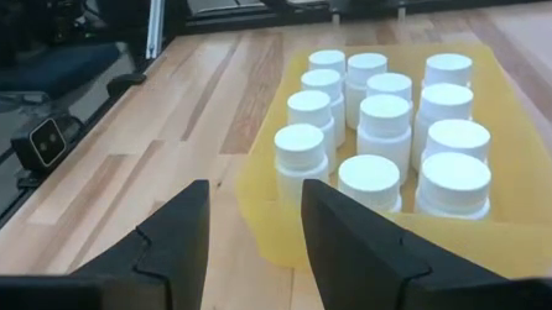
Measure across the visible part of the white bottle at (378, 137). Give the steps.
True size ≈ 3.9 cm
Endpoints: (358, 135), (411, 141)
Apparent size = √((411 - 358)² + (141 - 135)²) = 53 px
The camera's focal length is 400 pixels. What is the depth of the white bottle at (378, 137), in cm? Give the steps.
Distance = focal length × true size / apparent size = 400 × 3.9 / 53 = 29.4 cm
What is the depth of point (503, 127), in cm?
29.6
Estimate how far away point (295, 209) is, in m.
0.24
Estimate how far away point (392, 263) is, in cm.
6.2
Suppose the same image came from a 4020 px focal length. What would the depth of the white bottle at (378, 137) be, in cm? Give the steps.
Distance = focal length × true size / apparent size = 4020 × 3.9 / 53 = 295.8 cm
